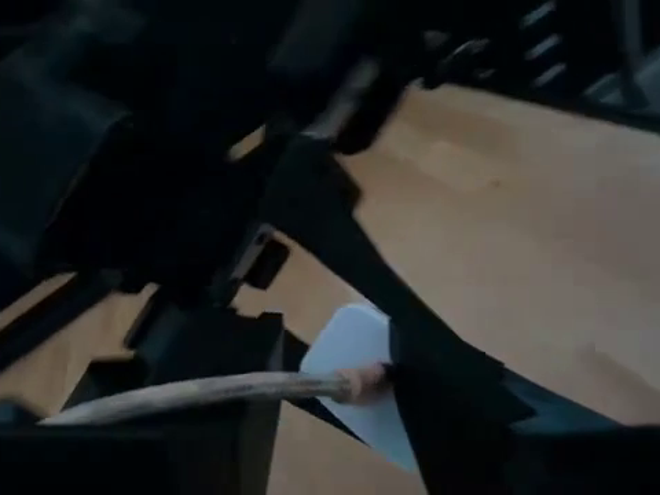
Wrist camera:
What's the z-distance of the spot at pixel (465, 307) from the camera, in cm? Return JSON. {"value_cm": 31.1}
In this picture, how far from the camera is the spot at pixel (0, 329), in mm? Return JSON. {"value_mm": 580}
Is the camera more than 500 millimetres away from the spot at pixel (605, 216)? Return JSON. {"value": false}
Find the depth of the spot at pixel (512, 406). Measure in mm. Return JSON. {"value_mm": 63}
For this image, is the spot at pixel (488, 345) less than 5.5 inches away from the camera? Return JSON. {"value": false}
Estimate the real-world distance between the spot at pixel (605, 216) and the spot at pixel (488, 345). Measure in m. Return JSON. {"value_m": 0.124}
